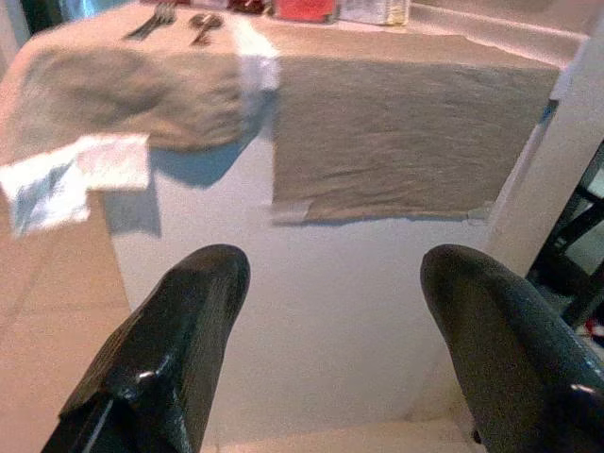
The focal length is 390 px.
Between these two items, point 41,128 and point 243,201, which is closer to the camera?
point 41,128

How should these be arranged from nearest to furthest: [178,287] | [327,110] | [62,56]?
[178,287] < [62,56] < [327,110]

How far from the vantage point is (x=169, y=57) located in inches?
13.84

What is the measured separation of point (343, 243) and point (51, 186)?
353mm

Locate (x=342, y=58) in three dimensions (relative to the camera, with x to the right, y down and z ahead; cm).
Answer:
(3.6, -16.7, 38.5)

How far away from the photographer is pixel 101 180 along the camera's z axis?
0.392 metres

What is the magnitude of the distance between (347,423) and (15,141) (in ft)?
2.746

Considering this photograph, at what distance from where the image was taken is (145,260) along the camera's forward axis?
503 mm

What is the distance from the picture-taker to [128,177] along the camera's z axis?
39.7 centimetres

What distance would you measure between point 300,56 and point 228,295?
1.120ft

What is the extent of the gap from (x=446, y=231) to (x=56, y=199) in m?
0.492

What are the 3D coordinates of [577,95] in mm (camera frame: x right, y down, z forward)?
(322, -154, 455)

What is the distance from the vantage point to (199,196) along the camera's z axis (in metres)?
0.461

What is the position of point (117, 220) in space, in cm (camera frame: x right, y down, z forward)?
(-22.7, -0.6, 46.1)

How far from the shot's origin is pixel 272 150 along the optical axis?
1.458 ft

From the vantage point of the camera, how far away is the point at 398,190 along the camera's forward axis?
49.7cm

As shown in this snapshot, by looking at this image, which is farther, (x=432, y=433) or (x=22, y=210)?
(x=432, y=433)

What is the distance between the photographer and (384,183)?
1.597 feet

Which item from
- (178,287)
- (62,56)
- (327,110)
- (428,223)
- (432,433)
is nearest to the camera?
(178,287)

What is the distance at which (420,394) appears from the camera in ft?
2.860

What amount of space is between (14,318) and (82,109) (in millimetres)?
943

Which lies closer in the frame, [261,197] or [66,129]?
[66,129]

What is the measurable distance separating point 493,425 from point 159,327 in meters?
0.064
